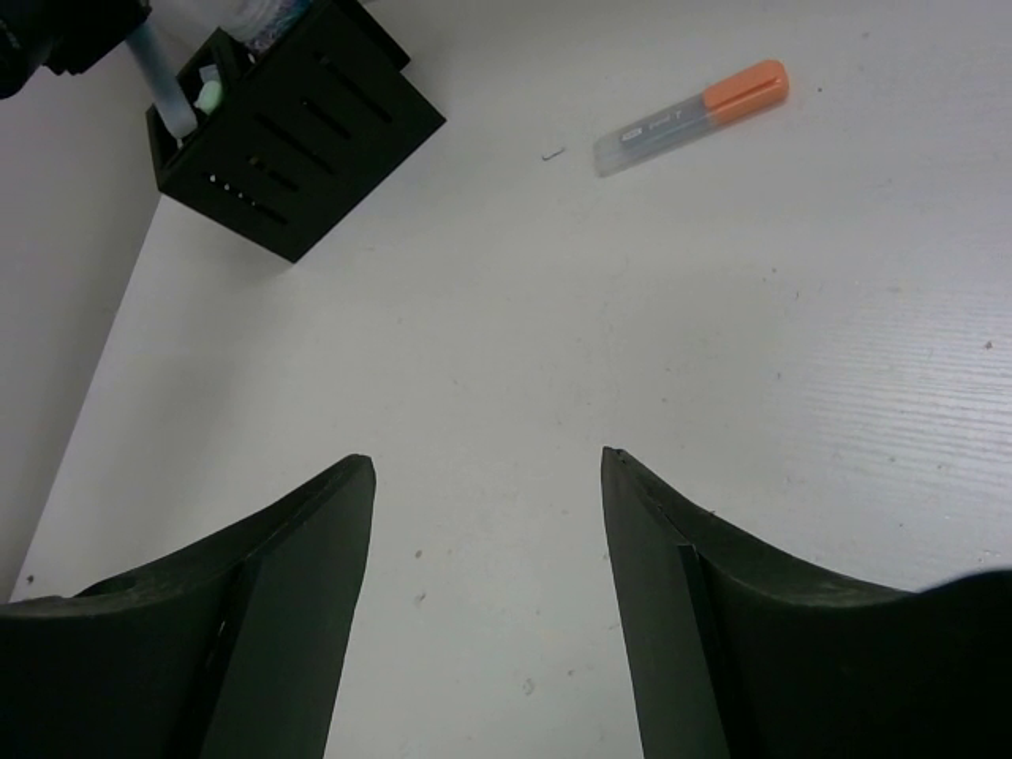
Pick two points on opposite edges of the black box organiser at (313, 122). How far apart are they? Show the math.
True size ≈ 21.9 cm
Edges: (191, 208), (381, 29)
Apparent size = √((381 − 191)² + (208 − 29)²) = 261 px
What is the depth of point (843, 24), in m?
0.35
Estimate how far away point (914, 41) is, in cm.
32.6
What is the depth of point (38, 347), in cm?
71.4
